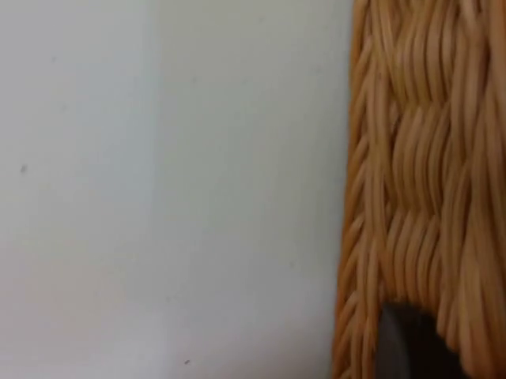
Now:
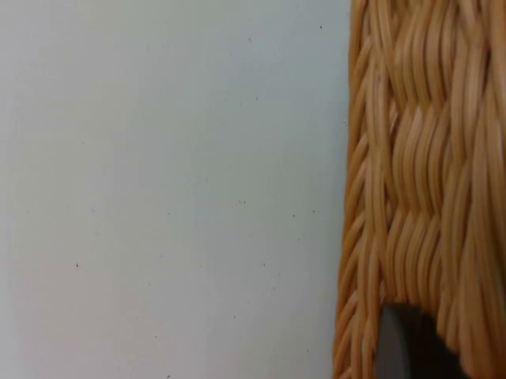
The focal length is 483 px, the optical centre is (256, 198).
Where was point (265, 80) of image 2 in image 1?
out of view
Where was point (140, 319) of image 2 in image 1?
[135, 267]
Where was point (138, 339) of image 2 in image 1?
[134, 301]
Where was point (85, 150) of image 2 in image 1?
out of view
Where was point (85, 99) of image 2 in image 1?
out of view
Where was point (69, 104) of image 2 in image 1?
out of view
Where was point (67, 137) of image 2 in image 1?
out of view
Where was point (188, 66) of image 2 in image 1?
out of view
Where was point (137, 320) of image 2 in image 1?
[131, 269]
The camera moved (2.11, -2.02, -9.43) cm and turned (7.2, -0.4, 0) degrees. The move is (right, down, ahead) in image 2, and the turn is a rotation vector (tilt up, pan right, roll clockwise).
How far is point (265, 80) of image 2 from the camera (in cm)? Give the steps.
Same point in image 1: out of view, so can't triangulate
Estimated depth ≈ 25.9 cm
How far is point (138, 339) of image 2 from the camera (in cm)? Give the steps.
Same point in image 1: (134, 301)
Lens distortion: small
With the camera's turn undone = (134, 301) rotated by (-7.2, 0.4, 0) degrees = (133, 366)
Shift in y = 366 - 339 = 27 px
Pixels from centre = 366 - 198 = 168 px
Depth = (focal length · move down - pixels from centre · move ahead) / shift = (483 · (-2.02) - 168 · (-9.43)) / 27 = (-975.66 - (-1584.24)) / 27 = 608.58 / 27 = 22.5 cm
